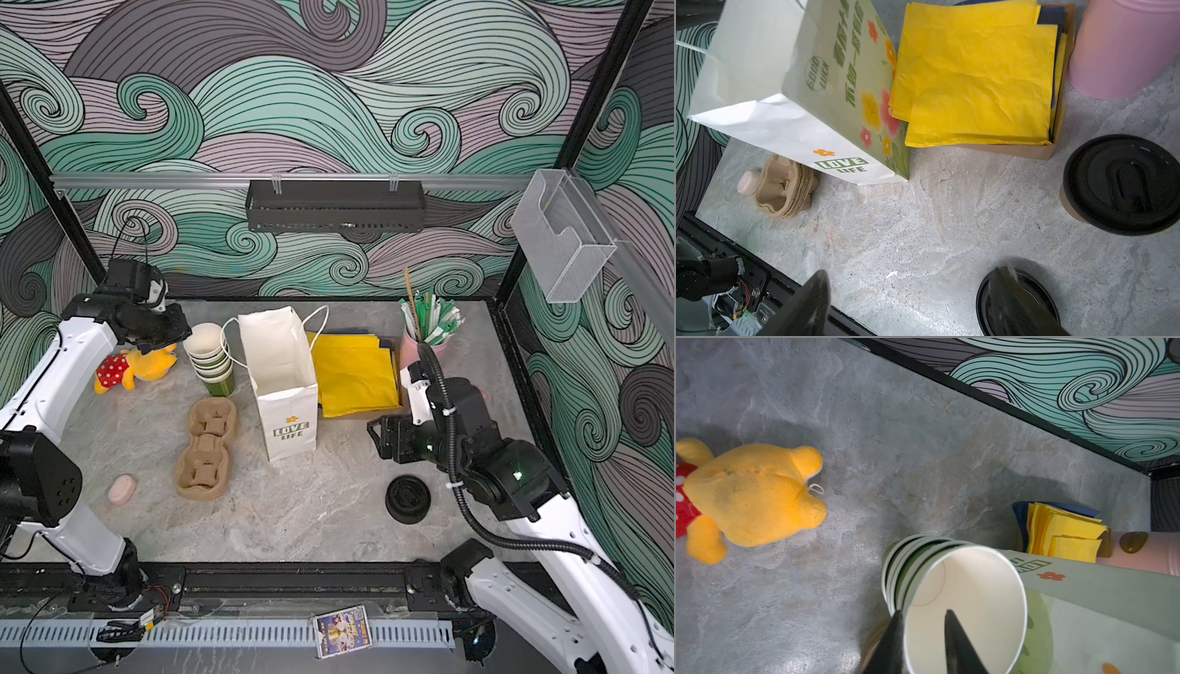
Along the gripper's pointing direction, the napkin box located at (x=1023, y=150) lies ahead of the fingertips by 8 inches.
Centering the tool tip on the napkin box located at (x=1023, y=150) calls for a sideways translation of 6 inches to the right.
